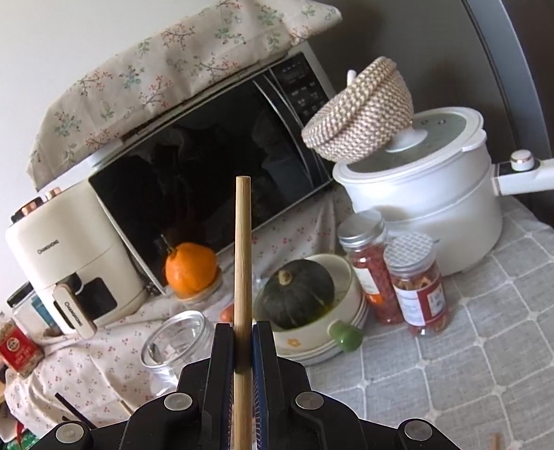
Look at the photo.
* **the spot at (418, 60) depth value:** 58.7 centimeters
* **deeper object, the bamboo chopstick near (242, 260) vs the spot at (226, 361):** the bamboo chopstick near (242, 260)
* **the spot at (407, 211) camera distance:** 41.4 centimeters
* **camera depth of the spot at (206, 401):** 6.5 centimeters
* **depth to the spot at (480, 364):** 31.4 centimeters
